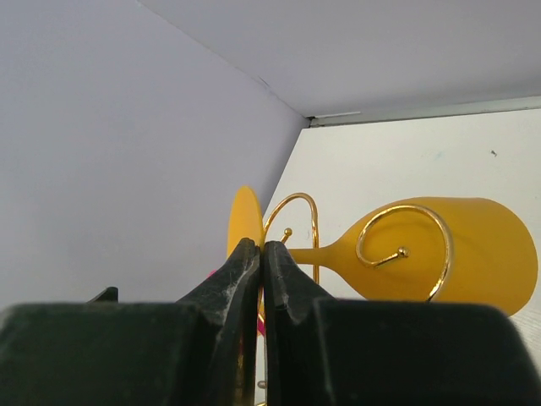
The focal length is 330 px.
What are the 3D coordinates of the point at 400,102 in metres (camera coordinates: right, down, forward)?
(0.272, -0.201, 0.680)

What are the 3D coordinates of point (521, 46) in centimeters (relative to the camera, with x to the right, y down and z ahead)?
(33.2, -20.3, 43.2)

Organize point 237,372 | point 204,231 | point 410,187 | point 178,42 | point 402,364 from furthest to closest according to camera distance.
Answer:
point 204,231
point 178,42
point 410,187
point 237,372
point 402,364

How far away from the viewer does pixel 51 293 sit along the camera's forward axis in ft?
2.308

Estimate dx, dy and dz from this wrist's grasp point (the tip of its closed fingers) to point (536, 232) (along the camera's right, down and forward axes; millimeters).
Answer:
(336, 21, 259)

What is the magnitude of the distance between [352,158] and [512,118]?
0.299 m

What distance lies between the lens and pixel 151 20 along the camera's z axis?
2.358 ft

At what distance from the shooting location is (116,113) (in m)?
0.713

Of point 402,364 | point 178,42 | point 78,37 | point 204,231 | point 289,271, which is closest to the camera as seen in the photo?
point 402,364

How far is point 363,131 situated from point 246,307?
0.727 m

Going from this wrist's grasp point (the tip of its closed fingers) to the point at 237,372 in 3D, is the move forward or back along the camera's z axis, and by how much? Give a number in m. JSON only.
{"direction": "back", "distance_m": 0.087}

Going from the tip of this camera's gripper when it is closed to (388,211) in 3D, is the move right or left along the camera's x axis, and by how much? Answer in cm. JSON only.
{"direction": "right", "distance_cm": 7.3}

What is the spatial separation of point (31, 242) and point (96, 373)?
2.611 feet

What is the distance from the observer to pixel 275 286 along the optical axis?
8.7 cm

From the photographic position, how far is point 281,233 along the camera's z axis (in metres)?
0.819

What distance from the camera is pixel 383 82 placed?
0.642 metres

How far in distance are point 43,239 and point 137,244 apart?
0.187 m

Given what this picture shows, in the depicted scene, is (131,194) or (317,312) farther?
(131,194)

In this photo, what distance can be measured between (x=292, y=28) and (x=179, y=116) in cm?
33.7

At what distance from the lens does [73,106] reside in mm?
669

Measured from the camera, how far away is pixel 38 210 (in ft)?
2.186

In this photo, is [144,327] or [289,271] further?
[289,271]

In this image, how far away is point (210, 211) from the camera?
0.863 metres

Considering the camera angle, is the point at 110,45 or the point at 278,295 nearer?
the point at 278,295

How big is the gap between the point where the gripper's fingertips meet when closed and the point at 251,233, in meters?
0.013

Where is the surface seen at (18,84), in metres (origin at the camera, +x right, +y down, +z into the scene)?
(-0.471, -0.219, 0.618)

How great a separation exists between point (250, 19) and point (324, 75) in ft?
0.629
